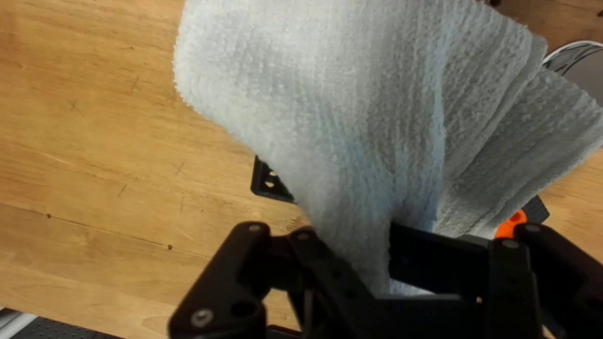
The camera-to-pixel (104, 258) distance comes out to 38.4 cm.
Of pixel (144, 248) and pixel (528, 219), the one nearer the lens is pixel (528, 219).
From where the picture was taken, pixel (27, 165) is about 35.2 cm away.
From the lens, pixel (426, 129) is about 12.7 cm away.
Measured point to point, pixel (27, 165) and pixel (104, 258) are 12.3 cm apart.
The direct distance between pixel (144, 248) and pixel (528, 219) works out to 37.9 cm.
